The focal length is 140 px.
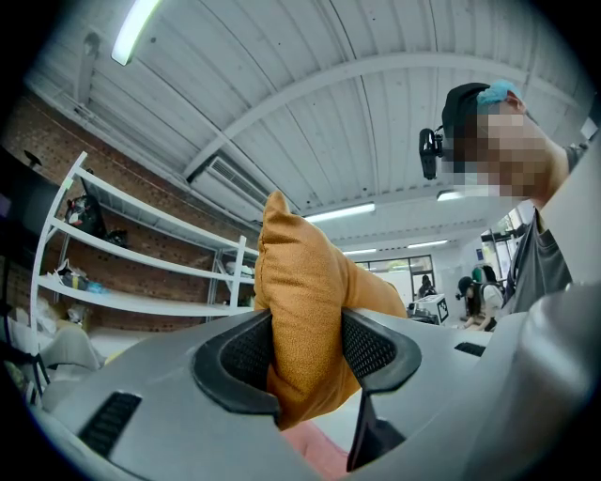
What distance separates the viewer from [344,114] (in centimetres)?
102.0

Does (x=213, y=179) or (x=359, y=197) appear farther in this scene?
(x=359, y=197)

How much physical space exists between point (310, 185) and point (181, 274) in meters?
2.126

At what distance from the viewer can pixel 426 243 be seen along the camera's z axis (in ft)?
9.441

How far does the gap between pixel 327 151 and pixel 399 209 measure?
1.845 meters

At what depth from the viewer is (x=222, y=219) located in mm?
2126

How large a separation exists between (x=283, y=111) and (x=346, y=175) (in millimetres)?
1095

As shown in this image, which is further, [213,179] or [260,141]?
[213,179]

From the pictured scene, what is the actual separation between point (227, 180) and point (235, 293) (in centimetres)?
136.1

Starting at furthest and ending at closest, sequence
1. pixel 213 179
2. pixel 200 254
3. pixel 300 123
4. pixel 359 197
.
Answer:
1. pixel 359 197
2. pixel 200 254
3. pixel 213 179
4. pixel 300 123

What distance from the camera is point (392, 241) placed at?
324.5 cm

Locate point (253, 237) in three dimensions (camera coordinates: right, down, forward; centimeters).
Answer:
(-92.1, -4.0, 268.7)

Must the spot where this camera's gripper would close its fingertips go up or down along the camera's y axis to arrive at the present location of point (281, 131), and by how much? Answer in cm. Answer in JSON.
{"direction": "up", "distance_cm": 115.2}

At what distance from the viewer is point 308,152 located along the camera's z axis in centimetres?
147.9

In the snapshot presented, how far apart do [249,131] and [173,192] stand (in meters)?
1.264

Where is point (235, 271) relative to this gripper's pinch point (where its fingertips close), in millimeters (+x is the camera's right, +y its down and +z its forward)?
(-786, 326, 1481)

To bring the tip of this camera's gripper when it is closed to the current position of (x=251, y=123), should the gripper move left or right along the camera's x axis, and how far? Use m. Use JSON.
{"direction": "left", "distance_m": 0.451}

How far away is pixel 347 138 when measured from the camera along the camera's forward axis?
126.0cm

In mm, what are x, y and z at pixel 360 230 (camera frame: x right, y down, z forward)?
(1449, -210, 3303)

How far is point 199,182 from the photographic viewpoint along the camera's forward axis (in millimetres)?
1544

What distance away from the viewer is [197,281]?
1636 mm

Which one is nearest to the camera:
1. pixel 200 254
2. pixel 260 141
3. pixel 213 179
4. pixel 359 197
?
pixel 260 141

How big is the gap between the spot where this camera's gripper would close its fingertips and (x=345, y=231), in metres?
3.458

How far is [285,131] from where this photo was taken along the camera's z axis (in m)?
1.237

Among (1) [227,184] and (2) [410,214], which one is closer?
(1) [227,184]

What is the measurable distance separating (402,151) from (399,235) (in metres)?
2.453

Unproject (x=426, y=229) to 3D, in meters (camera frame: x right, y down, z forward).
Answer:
(3.099, -0.235, 2.816)
